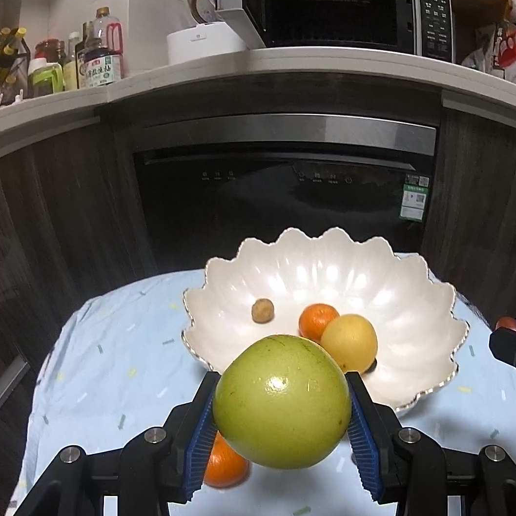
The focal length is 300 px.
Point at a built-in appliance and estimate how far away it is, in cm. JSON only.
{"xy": [218, 182], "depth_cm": 53.5}
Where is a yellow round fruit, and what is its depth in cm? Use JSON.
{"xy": [348, 339], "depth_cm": 25.2}
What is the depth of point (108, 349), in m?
0.32
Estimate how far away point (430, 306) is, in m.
0.31
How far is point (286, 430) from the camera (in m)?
0.08
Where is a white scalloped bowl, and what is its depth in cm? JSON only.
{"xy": [297, 271], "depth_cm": 39.2}
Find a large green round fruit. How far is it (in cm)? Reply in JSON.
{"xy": [280, 407], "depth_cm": 8.2}
